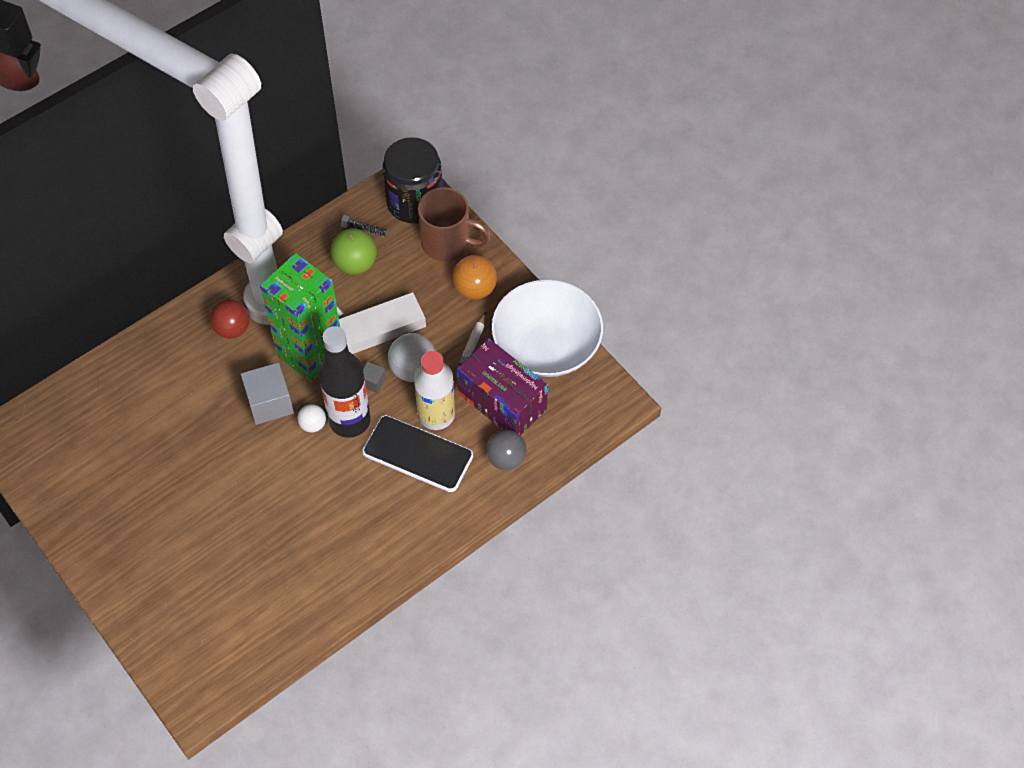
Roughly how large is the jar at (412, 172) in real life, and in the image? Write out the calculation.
Actual size ≈ 13.1 cm
Endpoints: (408, 137), (418, 222)
Size in the image = √((418 − 408)² + (222 − 137)²) = 86 px
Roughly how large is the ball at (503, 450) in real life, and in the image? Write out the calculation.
Actual size ≈ 5.5 cm
Endpoints: (486, 450), (526, 450)
Size in the image = 526 − 486 = 40 px
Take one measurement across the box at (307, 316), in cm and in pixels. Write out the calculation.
Actual size ≈ 9.6 cm
Endpoints: (270, 326), (336, 309)
Size in the image = √((336 − 270)² + (326 − 309)²) = 68 px
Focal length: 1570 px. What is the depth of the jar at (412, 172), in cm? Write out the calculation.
Depth = focal length × actual size / size in the image = 1570 × 13.1 / 86 = 239.2 cm
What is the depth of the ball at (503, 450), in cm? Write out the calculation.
Depth = focal length × actual size / size in the image = 1570 × 5.5 / 40 = 215.9 cm
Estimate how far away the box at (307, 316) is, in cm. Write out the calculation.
Depth = focal length × actual size / size in the image = 1570 × 9.6 / 68 = 221.6 cm
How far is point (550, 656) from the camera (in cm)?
287.7
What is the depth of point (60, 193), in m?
2.41
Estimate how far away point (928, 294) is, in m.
3.26
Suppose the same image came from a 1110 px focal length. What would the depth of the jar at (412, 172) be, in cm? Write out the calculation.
Depth = focal length × actual size / size in the image = 1110 × 13.1 / 86 = 169.1 cm
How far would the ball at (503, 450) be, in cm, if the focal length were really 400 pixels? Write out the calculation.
Depth = focal length × actual size / size in the image = 400 × 5.5 / 40 = 55.0 cm
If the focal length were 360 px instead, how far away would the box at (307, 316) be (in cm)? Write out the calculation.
Depth = focal length × actual size / size in the image = 360 × 9.6 / 68 = 50.8 cm
